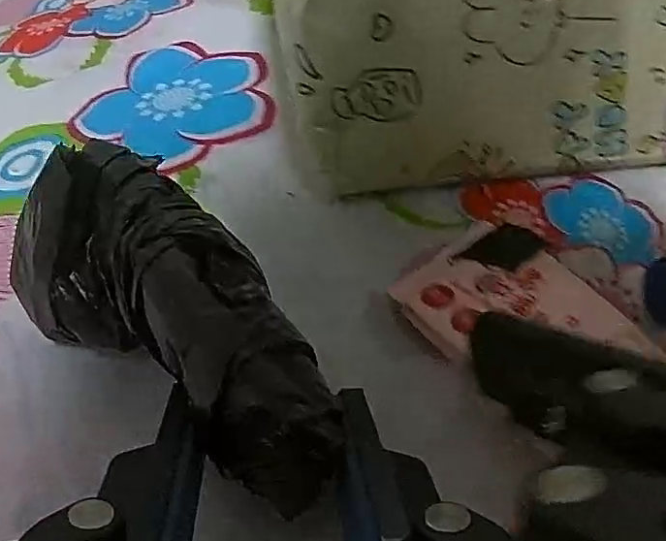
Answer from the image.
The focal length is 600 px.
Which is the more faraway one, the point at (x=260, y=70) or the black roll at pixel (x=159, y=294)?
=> the point at (x=260, y=70)
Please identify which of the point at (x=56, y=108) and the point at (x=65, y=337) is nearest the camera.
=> the point at (x=65, y=337)
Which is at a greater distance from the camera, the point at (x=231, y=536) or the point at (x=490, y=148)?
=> the point at (x=490, y=148)
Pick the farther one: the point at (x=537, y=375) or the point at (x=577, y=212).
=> the point at (x=577, y=212)
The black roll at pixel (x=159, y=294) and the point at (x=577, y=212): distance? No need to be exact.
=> 13 cm
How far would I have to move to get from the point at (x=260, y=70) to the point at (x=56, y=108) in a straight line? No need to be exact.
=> 9 cm
